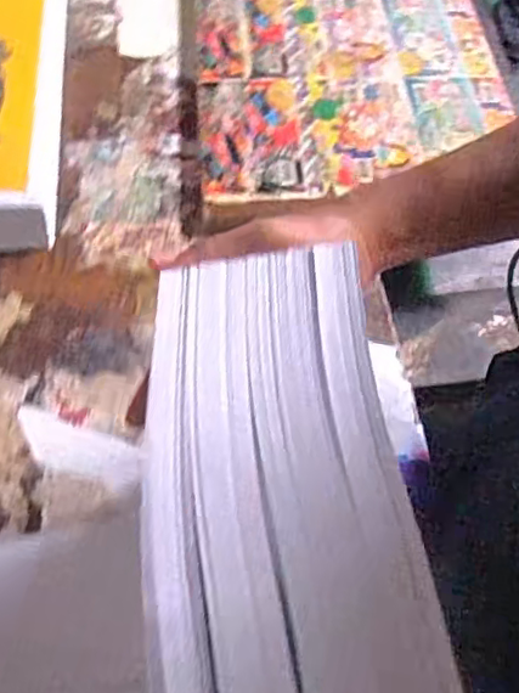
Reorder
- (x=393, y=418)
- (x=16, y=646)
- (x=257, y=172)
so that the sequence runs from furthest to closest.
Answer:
(x=257, y=172) → (x=393, y=418) → (x=16, y=646)

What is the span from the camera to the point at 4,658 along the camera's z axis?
1.632 feet

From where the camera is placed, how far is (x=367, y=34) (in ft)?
2.463

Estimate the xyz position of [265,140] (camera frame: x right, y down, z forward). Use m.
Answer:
(0.006, -0.206, 0.680)

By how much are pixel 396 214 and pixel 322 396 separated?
0.138m

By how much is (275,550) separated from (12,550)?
275 millimetres

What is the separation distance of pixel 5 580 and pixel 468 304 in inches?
19.20

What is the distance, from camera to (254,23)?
2.451ft

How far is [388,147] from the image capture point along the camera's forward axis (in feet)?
2.233

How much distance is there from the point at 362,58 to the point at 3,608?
1.948ft

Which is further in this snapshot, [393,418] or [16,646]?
[393,418]

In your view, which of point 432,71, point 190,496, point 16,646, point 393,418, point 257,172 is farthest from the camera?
point 432,71

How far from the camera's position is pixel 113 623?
52.1cm

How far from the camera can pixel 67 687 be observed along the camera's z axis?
503 mm

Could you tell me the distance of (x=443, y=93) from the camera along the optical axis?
0.717 m

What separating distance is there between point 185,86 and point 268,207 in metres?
0.186

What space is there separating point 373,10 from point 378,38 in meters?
0.049

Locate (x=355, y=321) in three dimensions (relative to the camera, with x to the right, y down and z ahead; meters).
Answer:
(0.048, -0.014, 0.351)

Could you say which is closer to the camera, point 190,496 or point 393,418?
point 190,496

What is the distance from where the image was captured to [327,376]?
0.339 metres

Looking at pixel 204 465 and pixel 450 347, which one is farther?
pixel 450 347

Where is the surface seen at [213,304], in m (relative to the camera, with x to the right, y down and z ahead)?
(-0.022, -0.022, 0.343)

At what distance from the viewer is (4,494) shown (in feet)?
1.788
